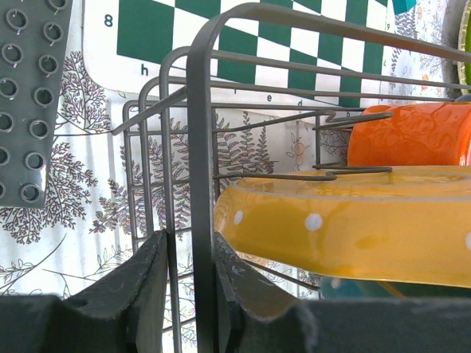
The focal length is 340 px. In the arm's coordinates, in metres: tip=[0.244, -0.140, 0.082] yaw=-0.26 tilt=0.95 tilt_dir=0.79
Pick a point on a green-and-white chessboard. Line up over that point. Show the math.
Green-and-white chessboard: pixel (135, 29)
Going straight down, the gripper lands at: (119, 216)
Error right in the picture ≈ 0.011 m
Error up in the picture ≈ 0.111 m
Picture right, in the arm's axes = (cos(yaw), sin(yaw)) = (cos(-0.26), sin(-0.26)) = (0.966, -0.257)
Picture up, in the arm's axes = (-sin(yaw), cos(yaw)) = (0.257, 0.966)
Move = error right · picture right + error up · picture up = 0.011 · (0.966, -0.257) + 0.111 · (0.257, 0.966) = (0.039, 0.104) m
Target = tip + move = (0.244, -0.140) + (0.039, 0.104) = (0.283, -0.036) m
Distance to move = √(0.039² + 0.104²) = 0.111 m
Lined up to begin with (within 0.02 m)? 0.111 ≥ 0.02, so no
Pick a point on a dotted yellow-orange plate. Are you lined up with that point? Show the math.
Dotted yellow-orange plate: pixel (424, 225)
Going straight down, the gripper lands at: (119, 216)
Error right in the picture ≈ 0.040 m
Error up in the picture ≈ 0.013 m (measured in the arm's xy plane; from this camera angle, the point appears below the landing spot)
Picture right, in the arm's axes = (cos(yaw), sin(yaw)) = (cos(-0.26), sin(-0.26)) = (0.966, -0.257)
Picture up, in the arm's axes = (-sin(yaw), cos(yaw)) = (0.257, 0.966)
Move = error right · picture right + error up · picture up = 0.040 · (0.966, -0.257) + 0.013 · (0.257, 0.966) = (0.042, 0.002) m
Target = tip + move = (0.244, -0.140) + (0.042, 0.002) = (0.286, -0.138) m
Distance to move = √(0.042² + 0.002²) = 0.042 m
Lined up (within 0.02 m)? 0.042 ≥ 0.02, so no
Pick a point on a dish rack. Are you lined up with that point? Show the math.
Dish rack: pixel (192, 97)
Going straight down, the gripper lands at: (119, 216)
Error right in the picture ≈ -0.025 m (measured in the arm's xy plane; from this camera angle, the point appears right of the landing spot)
Error up in the picture ≈ 0.051 m
Picture right, in the arm's axes = (cos(yaw), sin(yaw)) = (cos(-0.26), sin(-0.26)) = (0.966, -0.257)
Picture up, in the arm's axes = (-sin(yaw), cos(yaw)) = (0.257, 0.966)
Move = error right · picture right + error up · picture up = -0.025 · (0.966, -0.257) + 0.051 · (0.257, 0.966) = (-0.011, 0.056) m
Target = tip + move = (0.244, -0.140) + (-0.011, 0.056) = (0.233, -0.084) m
Distance to move = √((-0.011)² + 0.056²) = 0.057 m
Lined up (within 0.02 m)? 0.057 ≥ 0.02, so no
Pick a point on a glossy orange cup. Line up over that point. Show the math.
Glossy orange cup: pixel (436, 133)
Going straight down, the gripper lands at: (119, 216)
Error right in the picture ≈ 0.208 m
Error up in the picture ≈ 0.055 m
Picture right, in the arm's axes = (cos(yaw), sin(yaw)) = (cos(-0.26), sin(-0.26)) = (0.966, -0.257)
Picture up, in the arm's axes = (-sin(yaw), cos(yaw)) = (0.257, 0.966)
Move = error right · picture right + error up · picture up = 0.208 · (0.966, -0.257) + 0.055 · (0.257, 0.966) = (0.215, 0.000) m
Target = tip + move = (0.244, -0.140) + (0.215, 0.000) = (0.459, -0.140) m
Distance to move = √(0.215² + 0.000²) = 0.215 m
Lined up to begin with (within 0.02 m)? 0.215 ≥ 0.02, so no
